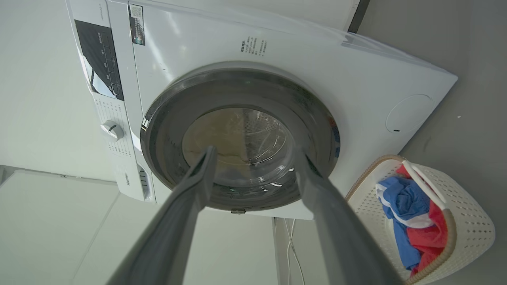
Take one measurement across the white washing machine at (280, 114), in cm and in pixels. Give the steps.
Physical size ~ 81.3 cm
Edge pixels: (92, 94), (416, 130)
Size in the image = sqrt((416 - 92)**2 + (130 - 94)**2) = 326 px
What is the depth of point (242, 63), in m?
0.368
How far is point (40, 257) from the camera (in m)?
1.001
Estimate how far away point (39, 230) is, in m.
1.115
